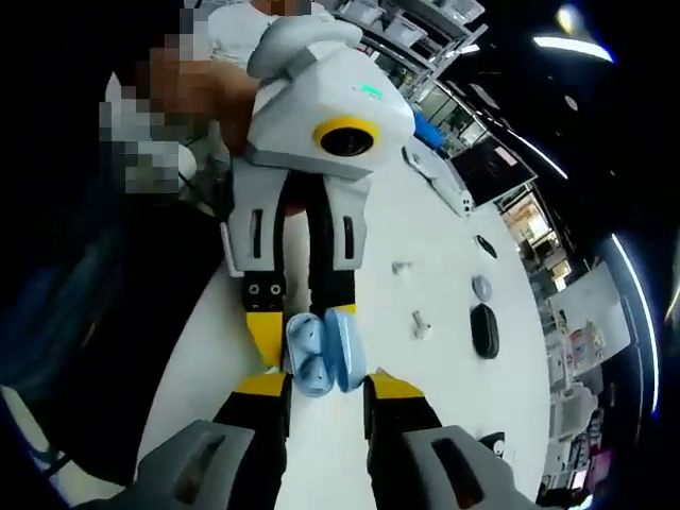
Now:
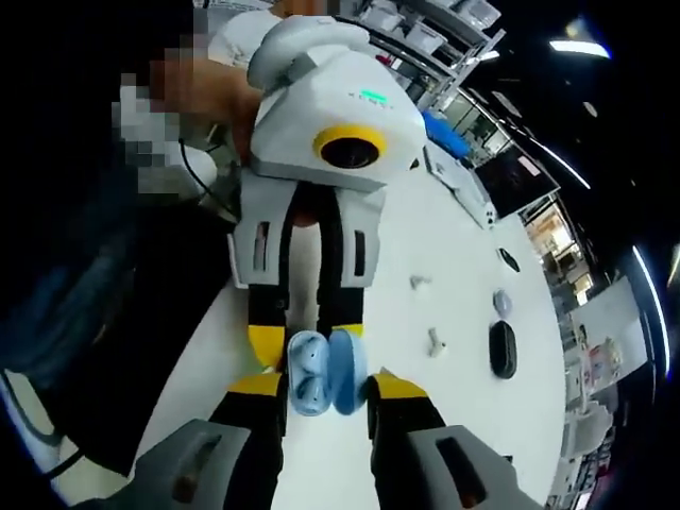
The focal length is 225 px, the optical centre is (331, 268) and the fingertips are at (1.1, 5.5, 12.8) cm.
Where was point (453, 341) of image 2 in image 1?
[437, 323]
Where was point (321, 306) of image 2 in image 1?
[313, 291]
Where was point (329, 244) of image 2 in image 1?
[320, 230]
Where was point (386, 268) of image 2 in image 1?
[370, 254]
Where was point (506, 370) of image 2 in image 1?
[489, 351]
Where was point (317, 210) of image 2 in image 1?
[306, 198]
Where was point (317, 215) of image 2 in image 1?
[306, 202]
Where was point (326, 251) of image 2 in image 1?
[316, 236]
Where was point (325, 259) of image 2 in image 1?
[315, 245]
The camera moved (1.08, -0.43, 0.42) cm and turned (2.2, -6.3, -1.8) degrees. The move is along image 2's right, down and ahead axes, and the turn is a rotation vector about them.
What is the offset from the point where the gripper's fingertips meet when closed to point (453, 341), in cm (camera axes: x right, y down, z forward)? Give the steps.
In image 1: (437, 323)
Lens distortion: too large to triangulate
Estimated depth ~ 22.2 cm
Right of the camera ~ 14.0 cm
Down from the camera ~ 8.4 cm
Offset = (right, down, depth) - fingertips = (14.0, 8.4, 22.2) - (1.1, 5.5, 12.8) = (12.9, 2.9, 9.4) cm
If I closed now, would that point be between the fingertips? no
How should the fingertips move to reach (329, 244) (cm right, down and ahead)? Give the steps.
In image 1: (320, 230)
Lens distortion: small
Corrected for the turn = (320, 230) rotated by (-2.2, 6.3, 1.8) degrees = (346, 239)
Parallax in x = 346 - 329 = 17 px
Pixels from centre = 346 - 331 = 15 px
Depth = (focal length * move right - pixels from centre * move ahead) / parallax = (225 * 1.08 - 15 * 0.42) / 17 = (243 - 6.3) / 17 = 236.7 / 17 = 13.9 cm
Right of the camera = (x - centre x) * depth / focal length = (329 - 331) * 13.9 / 225 = -0.1 cm
Down from the camera = (y - centre y) * depth / focal length = (244 - 268) * 13.9 / 225 = -1.5 cm
Offset = (right, down, depth) - fingertips = (-0.1, -1.5, 13.9) - (1.1, 5.5, 12.8) = (-1.2, -7.0, 1.1) cm
If I closed now, would that point be between the fingertips? no
